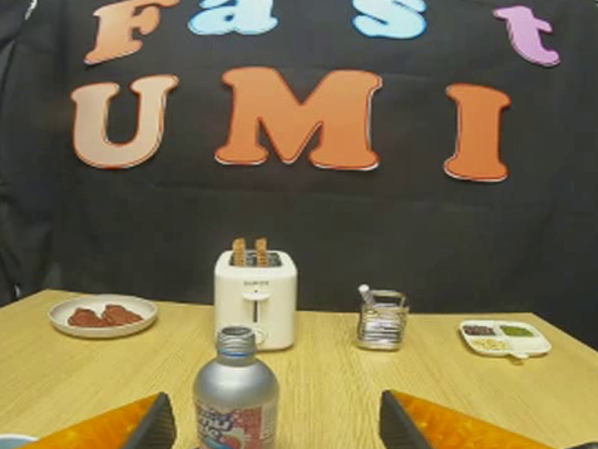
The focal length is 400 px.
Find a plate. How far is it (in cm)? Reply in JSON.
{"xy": [94, 302], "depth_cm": 88.6}
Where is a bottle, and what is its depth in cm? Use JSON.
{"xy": [233, 390], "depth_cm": 32.1}
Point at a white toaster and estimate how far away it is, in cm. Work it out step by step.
Location: (256, 290)
Edges: (215, 300), (295, 300)
Size in the image = 295 - 215 = 80 px
Actual size ~ 14.0 cm
Depth = focal length * actual size / size in the image = 400 * 14.0 / 80 = 70.0 cm
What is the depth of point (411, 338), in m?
0.770
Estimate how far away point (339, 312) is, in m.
0.997
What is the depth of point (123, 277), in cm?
108.8
